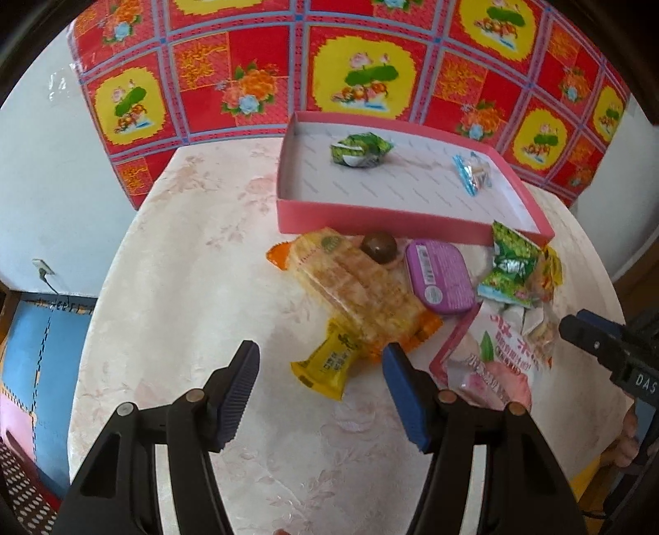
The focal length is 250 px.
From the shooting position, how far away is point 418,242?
167 mm

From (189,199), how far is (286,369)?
173mm

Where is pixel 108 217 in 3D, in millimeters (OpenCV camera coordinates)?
(-401, -121, 343)

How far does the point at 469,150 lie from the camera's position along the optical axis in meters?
0.27

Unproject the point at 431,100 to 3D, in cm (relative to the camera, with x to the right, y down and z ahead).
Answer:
(13.4, -21.6, 22.2)

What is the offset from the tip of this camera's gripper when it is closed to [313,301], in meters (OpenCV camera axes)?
(-0.003, -0.022, 0.026)

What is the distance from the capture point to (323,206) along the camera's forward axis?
15.8 cm

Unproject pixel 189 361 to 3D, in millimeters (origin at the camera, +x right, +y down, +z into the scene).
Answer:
(-76, 47, 129)

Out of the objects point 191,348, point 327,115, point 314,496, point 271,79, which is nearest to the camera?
point 314,496

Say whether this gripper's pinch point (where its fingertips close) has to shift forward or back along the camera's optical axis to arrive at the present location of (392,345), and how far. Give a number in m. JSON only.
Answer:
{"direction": "back", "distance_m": 0.020}

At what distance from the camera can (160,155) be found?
26.6 cm

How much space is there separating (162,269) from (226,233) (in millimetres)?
57

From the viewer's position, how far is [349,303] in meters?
0.13

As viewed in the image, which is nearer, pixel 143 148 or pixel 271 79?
pixel 271 79

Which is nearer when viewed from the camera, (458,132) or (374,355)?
(374,355)

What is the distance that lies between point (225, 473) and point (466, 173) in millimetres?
336

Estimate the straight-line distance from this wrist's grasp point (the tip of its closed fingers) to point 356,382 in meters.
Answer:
0.03

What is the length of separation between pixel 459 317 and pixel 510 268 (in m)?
0.05

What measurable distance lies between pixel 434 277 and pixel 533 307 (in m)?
0.10

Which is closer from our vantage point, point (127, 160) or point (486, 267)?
point (486, 267)

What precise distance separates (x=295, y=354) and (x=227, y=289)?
0.06 meters

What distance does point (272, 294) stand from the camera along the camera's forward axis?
15.7cm

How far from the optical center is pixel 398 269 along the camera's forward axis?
173mm

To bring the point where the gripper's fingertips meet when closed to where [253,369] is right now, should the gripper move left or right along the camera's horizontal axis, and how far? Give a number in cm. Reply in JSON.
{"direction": "left", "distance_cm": 2.9}

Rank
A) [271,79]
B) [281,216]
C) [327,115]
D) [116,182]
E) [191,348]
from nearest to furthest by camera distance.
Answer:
[191,348] < [281,216] < [271,79] < [327,115] < [116,182]

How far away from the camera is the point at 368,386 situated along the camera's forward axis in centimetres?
13.0

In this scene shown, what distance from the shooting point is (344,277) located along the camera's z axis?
0.460 ft
